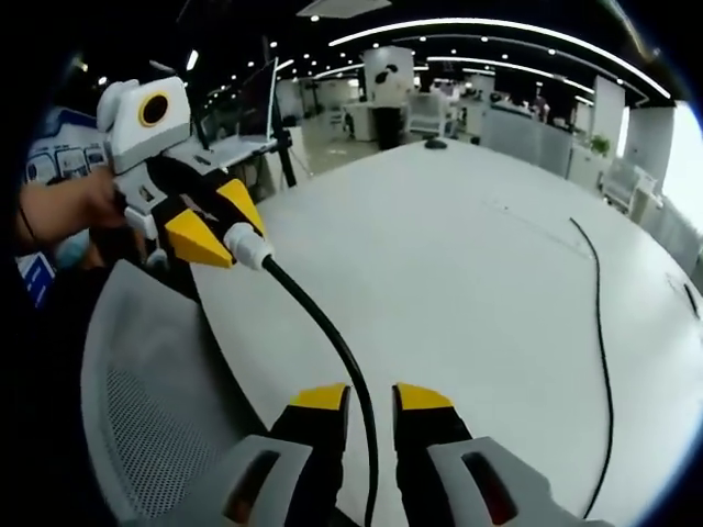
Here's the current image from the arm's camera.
<question>Camera-to-point at [177, 298] range, in cm? Just the number.</question>
<answer>29.3</answer>
<question>Camera-to-point at [493, 214] range, in cm? Just the number.</question>
<answer>44.4</answer>
<question>For the point at [199, 216] and the point at [412, 266], whose distance to the camera is larger?</question>
<answer>point at [412, 266]</answer>
<question>What's the distance to the point at [201, 413] from the camera position, in cm? Just the number.</question>
<answer>17.8</answer>
<question>What is the distance between the camera and the point at [364, 191], in cm? Just the number.</question>
<answer>55.1</answer>
<question>depth from camera for the point at [277, 298]
Measure in cm. Just the number.</question>
<answer>32.2</answer>
<question>what's the real distance the point at [177, 298] to the point at [201, 413]
Measure in cm. Just the number.</question>
<answer>20.7</answer>
